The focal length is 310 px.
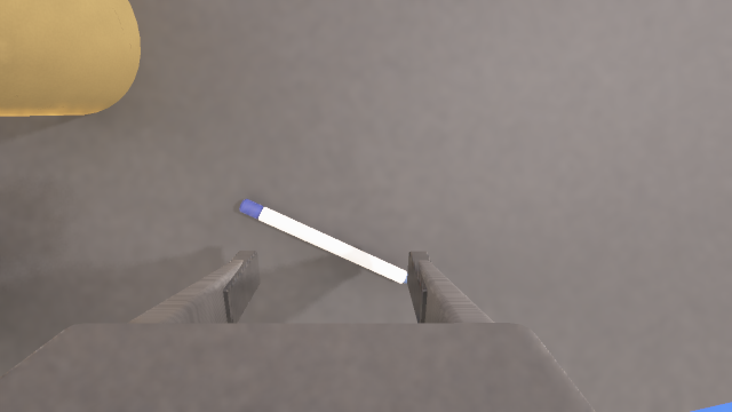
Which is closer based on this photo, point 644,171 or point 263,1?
point 263,1

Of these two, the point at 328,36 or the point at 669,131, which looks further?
the point at 669,131

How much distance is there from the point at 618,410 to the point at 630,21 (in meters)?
0.26

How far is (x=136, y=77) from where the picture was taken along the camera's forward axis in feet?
0.49

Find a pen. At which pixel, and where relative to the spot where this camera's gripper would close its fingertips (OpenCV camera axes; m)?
[321,240], offset (-0.009, -0.010, 0.025)

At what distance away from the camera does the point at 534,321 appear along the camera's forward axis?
0.20 metres

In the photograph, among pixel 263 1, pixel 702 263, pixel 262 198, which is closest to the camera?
pixel 263 1

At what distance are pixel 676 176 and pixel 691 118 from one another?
3.2 centimetres

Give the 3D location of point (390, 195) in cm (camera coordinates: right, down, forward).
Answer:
(1.4, -0.6, 17.4)

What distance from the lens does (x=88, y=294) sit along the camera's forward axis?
0.18 metres

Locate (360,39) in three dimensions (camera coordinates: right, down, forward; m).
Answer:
(-0.002, -0.080, 0.151)

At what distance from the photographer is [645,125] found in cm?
17.0

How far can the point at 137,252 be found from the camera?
0.18 metres

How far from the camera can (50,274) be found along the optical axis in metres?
0.18

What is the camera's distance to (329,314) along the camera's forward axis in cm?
19.5

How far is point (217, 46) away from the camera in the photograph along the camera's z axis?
0.15 m

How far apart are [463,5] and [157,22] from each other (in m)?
0.14

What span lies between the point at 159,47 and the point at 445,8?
136mm
